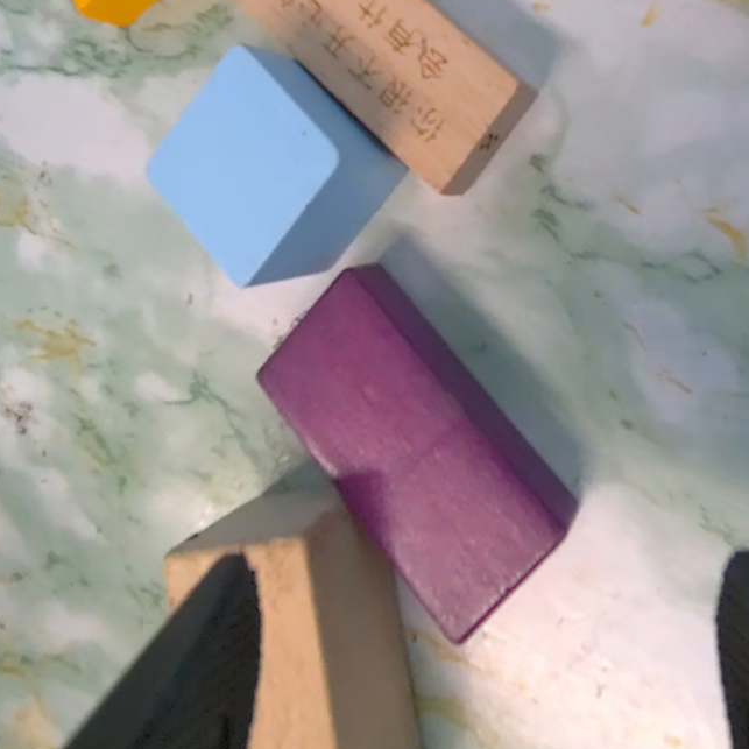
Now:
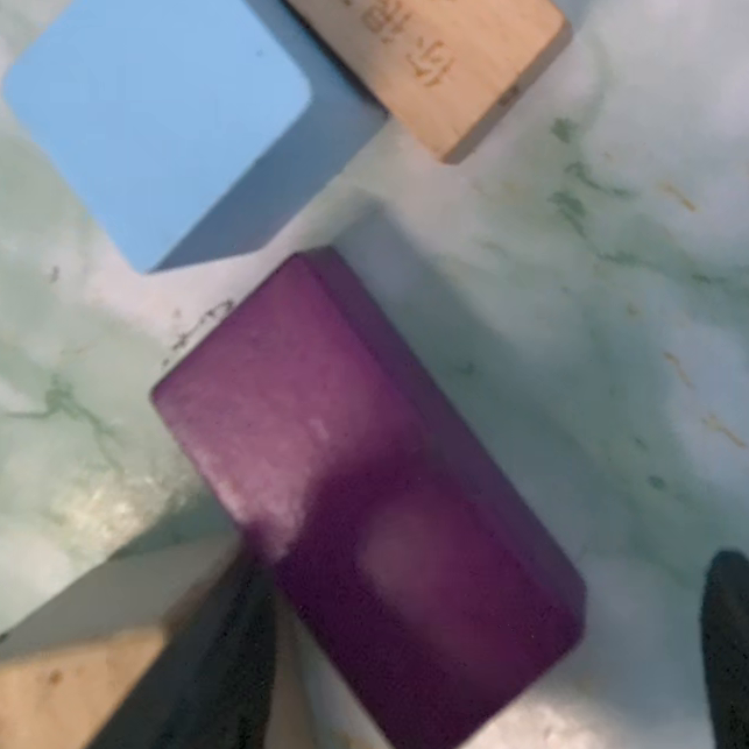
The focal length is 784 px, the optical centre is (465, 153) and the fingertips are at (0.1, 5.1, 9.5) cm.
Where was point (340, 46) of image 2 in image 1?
[366, 118]
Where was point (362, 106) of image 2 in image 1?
[386, 159]
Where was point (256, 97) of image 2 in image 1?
[304, 162]
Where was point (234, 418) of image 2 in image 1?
[313, 389]
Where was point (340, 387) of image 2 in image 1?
[384, 363]
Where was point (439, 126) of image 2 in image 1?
[437, 169]
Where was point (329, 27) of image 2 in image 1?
[357, 105]
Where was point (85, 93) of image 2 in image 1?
[195, 170]
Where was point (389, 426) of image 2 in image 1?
[421, 390]
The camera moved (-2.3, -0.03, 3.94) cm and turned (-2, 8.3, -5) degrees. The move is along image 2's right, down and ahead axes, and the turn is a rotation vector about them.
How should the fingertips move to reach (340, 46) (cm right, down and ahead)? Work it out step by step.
Same point in image 1: (366, 118)
Lens distortion: small
Without the rotation = (366, 118) rotated by (2, -8.3, 5) degrees = (252, 75)
Parallax in x = 252 - 340 = -88 px
Pixels from centre = 252 - 465 = -213 px
Depth = (focal length · move right - pixels from centre · move ahead) / parallax = (784 · (-2.3) - (-213) · 3.94) / (-88) = (-1803.2 - (-839.22)) / (-88) = -963.98 / (-88) = 11.0 cm
Right of the camera = (x - centre x) · depth / focal length = (340 - 465) · 11.0 / 784 = -1.8 cm
Down from the camera = (y - centre y) · depth / focal length = (46 - 153) · 11.0 / 784 = -1.5 cm
Offset = (right, down, depth) - fingertips = (-1.8, -1.5, 11.0) - (0.1, 5.1, 9.5) = (-1.9, -6.6, 1.5) cm
Is that point where the fingertips would close? no
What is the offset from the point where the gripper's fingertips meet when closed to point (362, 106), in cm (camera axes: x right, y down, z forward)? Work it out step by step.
Same point in image 1: (386, 159)
Lens distortion: small
Without the rotation = (386, 159) rotated by (2, -8.3, 5) degrees = (270, 119)
Parallax in x = 270 - 362 = -92 px
Pixels from centre = 270 - 465 = -195 px
Depth = (focal length · move right - pixels from centre · move ahead) / parallax = (784 · (-2.3) - (-195) · 3.94) / (-92) = (-1803.2 - (-768.3)) / (-92) = -1034.9 / (-92) = 11.2 cm
Right of the camera = (x - centre x) · depth / focal length = (362 - 465) · 11.2 / 784 = -1.5 cm
Down from the camera = (y - centre y) · depth / focal length = (106 - 153) · 11.2 / 784 = -0.7 cm
Offset = (right, down, depth) - fingertips = (-1.5, -0.7, 11.2) - (0.1, 5.1, 9.5) = (-1.6, -5.8, 1.7) cm
Is that point where the fingertips would close? no
